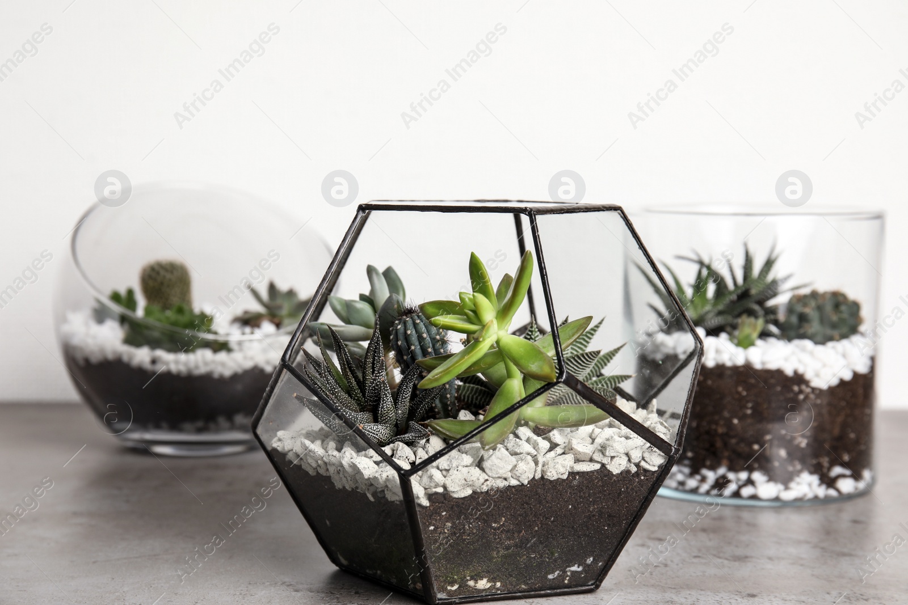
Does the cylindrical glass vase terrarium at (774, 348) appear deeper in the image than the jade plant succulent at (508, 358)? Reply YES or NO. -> YES
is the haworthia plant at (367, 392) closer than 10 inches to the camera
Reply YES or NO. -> NO
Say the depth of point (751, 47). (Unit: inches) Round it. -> 35
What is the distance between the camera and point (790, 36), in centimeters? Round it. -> 90
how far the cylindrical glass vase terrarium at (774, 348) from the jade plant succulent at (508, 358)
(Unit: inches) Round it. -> 8
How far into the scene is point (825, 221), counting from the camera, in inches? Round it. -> 26
